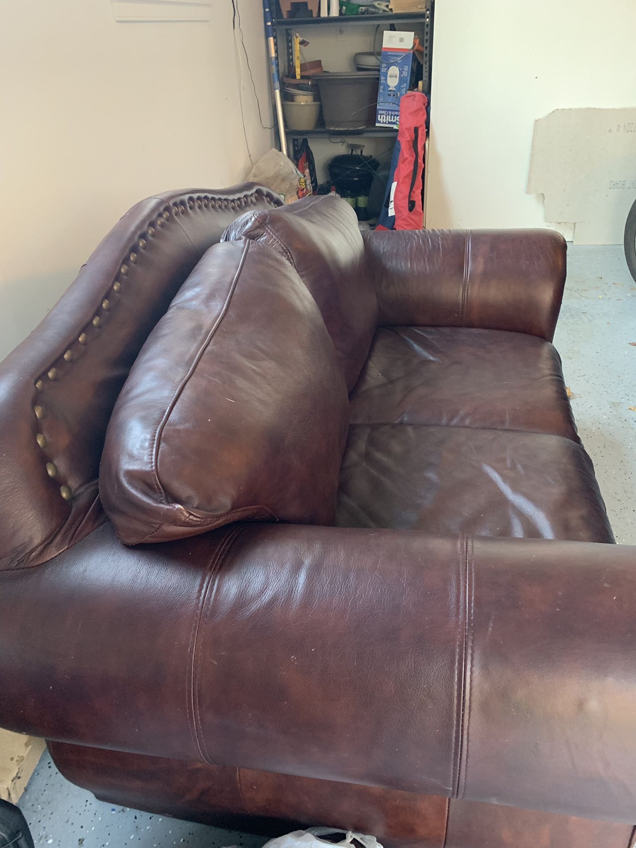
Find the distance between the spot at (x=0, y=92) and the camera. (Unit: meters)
1.806 m
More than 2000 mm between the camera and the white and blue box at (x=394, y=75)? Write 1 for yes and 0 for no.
1
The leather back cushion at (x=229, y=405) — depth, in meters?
1.412 m
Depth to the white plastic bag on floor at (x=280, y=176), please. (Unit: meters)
3.621 m
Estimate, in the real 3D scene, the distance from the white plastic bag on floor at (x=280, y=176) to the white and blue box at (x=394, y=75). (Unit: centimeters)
75.6 cm
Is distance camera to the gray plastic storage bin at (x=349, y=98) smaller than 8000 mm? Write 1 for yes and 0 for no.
1
